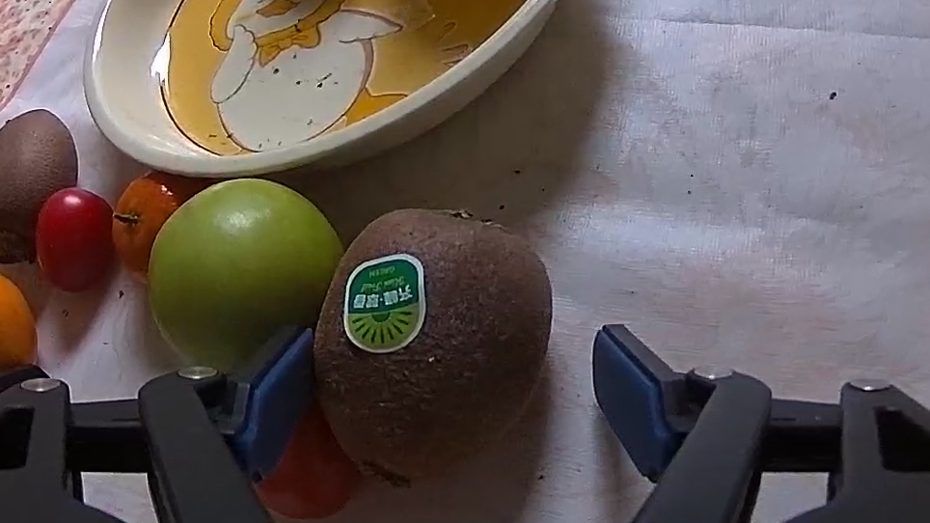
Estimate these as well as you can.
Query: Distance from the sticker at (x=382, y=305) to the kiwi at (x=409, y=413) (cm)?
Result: ~2.0 centimetres
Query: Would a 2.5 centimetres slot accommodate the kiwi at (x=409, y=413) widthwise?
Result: no
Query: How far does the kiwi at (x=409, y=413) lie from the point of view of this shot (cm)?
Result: Looks like 12.3 centimetres.
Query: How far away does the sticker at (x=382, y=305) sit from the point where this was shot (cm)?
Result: Somewhere near 12.9 centimetres.
